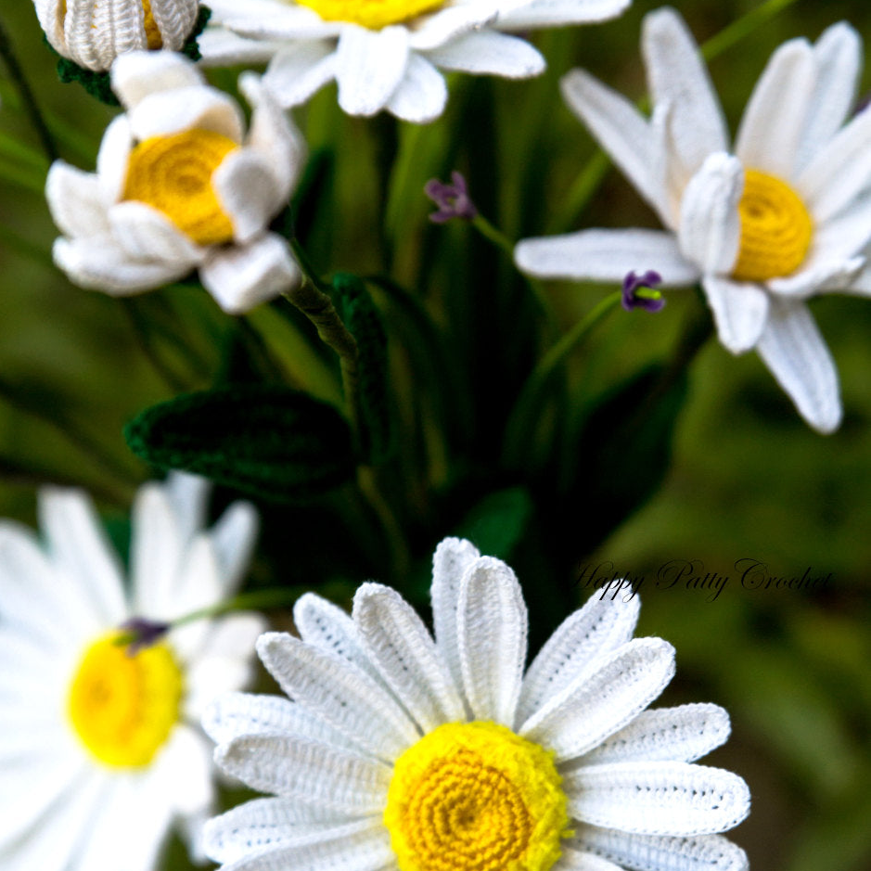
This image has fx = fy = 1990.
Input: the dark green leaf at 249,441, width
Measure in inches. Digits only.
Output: 0.7
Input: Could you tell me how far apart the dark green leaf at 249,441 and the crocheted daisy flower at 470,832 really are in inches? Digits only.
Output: 3.0
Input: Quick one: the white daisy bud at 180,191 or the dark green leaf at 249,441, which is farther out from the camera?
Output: dark green leaf
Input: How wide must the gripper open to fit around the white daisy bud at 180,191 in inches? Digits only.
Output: 1.5
